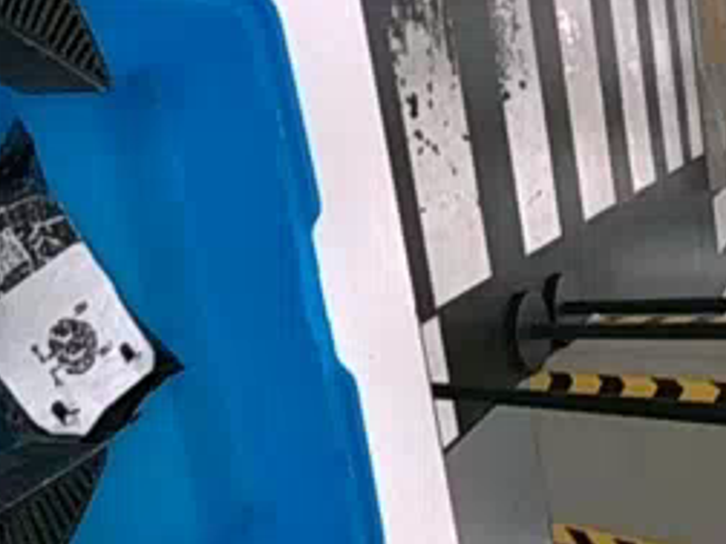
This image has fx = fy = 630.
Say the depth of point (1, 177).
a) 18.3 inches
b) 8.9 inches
b
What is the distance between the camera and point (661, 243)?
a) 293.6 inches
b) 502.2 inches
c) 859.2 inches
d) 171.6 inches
d
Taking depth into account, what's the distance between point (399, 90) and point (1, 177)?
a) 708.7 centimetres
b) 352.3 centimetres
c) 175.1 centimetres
c
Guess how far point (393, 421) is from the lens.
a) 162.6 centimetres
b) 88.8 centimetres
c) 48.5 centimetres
c
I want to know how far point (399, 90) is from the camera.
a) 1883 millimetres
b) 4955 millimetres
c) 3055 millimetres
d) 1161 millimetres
a
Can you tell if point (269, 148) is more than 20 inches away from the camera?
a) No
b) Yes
a
